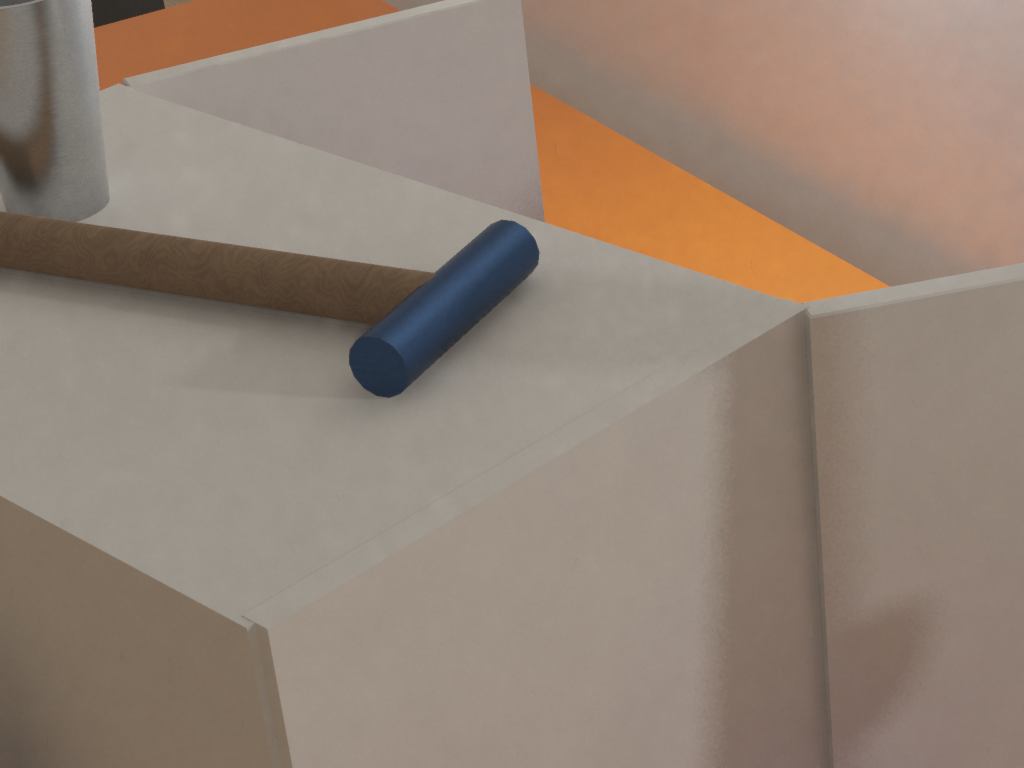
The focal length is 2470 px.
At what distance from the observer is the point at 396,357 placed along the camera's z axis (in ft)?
3.124

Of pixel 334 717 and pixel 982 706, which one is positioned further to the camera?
pixel 982 706

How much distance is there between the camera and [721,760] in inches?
40.89

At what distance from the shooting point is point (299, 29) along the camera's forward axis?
7.238ft

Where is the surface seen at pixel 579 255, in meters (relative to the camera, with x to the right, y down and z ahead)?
(0.029, -0.055, 1.060)

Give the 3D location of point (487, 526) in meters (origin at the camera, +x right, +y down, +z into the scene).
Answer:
(-0.009, 0.052, 0.892)

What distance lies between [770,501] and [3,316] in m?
0.339

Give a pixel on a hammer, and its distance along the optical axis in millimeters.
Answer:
(295, 284), 1020 millimeters

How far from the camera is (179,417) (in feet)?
3.176

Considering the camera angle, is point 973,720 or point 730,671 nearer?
point 730,671

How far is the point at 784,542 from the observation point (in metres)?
1.027

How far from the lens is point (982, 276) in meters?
1.002

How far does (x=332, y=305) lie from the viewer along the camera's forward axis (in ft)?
3.325

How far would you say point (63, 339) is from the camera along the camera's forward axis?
1.041 metres

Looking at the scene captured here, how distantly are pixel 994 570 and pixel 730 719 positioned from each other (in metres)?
0.133

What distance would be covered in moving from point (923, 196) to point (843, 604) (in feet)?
2.165

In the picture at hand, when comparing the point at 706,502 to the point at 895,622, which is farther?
the point at 895,622

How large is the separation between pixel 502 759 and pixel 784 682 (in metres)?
0.171
